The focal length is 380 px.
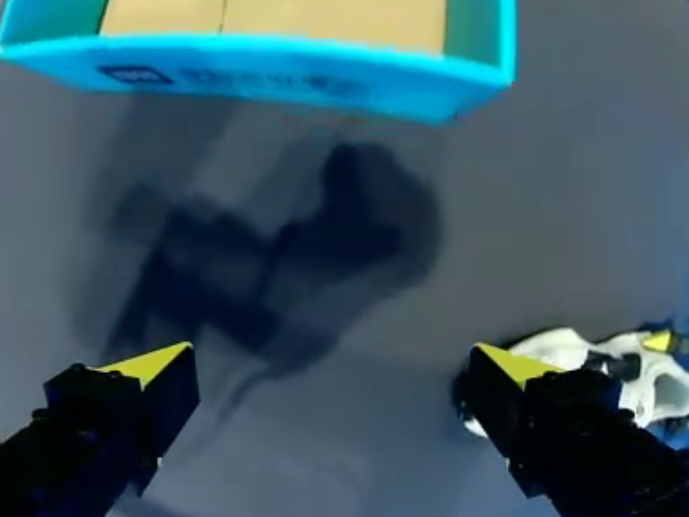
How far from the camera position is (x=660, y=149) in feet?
1.094

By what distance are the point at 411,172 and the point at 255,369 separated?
242 millimetres

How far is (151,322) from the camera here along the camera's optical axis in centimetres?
35.5

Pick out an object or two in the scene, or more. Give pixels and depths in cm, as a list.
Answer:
- box [286,75]: 22.9 cm

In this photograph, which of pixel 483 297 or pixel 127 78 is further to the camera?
pixel 483 297

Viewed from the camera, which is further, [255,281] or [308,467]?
[308,467]

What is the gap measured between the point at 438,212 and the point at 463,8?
18.1 cm

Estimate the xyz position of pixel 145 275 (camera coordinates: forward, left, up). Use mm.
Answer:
(345, 196, -22)

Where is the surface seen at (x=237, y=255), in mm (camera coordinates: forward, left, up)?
(343, 98, 1)

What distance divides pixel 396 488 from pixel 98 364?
378 millimetres

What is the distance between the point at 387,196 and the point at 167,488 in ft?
1.515

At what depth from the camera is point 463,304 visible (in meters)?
0.358

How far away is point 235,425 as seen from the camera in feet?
1.248

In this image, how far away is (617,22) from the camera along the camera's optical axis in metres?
0.302

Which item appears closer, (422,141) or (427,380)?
(422,141)

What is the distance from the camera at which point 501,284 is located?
356mm

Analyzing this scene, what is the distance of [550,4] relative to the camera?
299 mm

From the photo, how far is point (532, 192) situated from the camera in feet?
1.113
